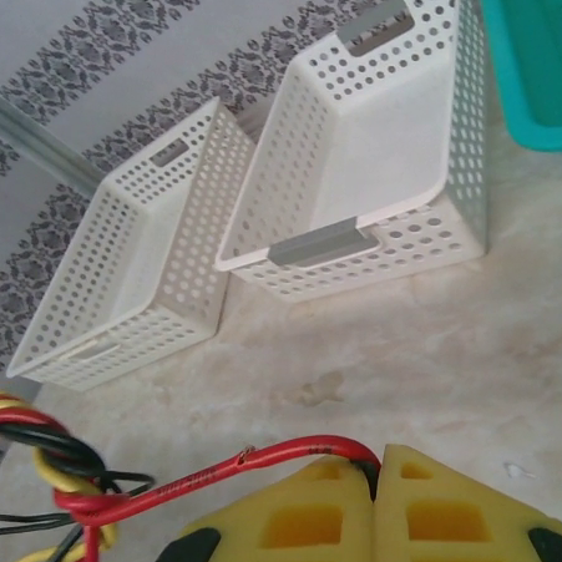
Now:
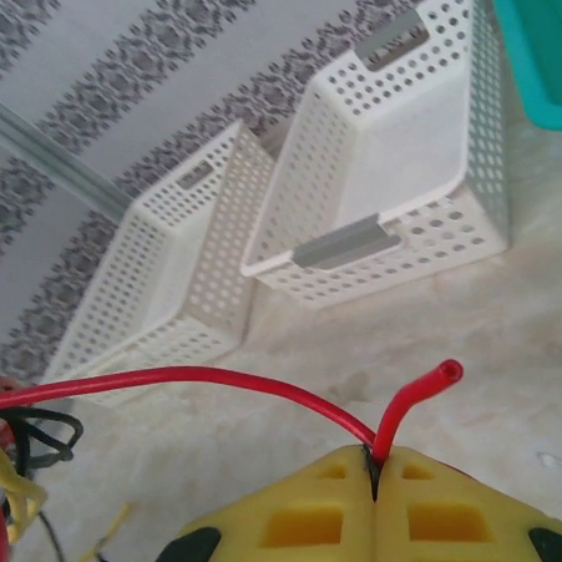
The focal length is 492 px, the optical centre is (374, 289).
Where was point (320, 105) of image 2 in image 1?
[301, 88]
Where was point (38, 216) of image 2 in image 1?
[1, 188]
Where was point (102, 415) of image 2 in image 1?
[73, 399]
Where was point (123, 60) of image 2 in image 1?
[93, 28]
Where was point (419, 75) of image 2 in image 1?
[402, 63]
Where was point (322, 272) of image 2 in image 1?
[298, 269]
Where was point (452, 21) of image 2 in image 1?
[439, 10]
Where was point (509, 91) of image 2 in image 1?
[492, 87]
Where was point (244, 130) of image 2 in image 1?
[222, 109]
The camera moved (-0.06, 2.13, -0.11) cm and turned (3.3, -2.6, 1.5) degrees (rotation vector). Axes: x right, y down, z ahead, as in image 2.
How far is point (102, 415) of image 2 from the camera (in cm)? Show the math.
Match in image 1: (73, 399)
Lens distortion: small
Without the rotation = (73, 399) rotated by (-3.3, 2.6, -1.5) degrees = (102, 433)
Shift in y = 433 - 415 = 18 px
Pixels from centre = 433 - 289 = 144 px
Depth = (focal length · move down - pixels from centre · move ahead) / shift = (492 · 2.13 - 144 · (-0.11)) / 18 = (1047.96 - (-15.84)) / 18 = 1063.8 / 18 = 59.1 cm
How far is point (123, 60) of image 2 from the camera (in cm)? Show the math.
Match in image 1: (93, 28)
Lens distortion: small
Without the rotation = (93, 28) rotated by (-3.3, 2.6, -1.5) degrees = (123, 76)
Shift in y = 76 - 60 = 16 px
Pixels from centre = 76 - 289 = -213 px
Depth = (focal length · move down - pixels from centre · move ahead) / shift = (492 · 2.13 - (-213) · (-0.11)) / 16 = (1047.96 - 23.43) / 16 = 1024.53 / 16 = 64.0 cm
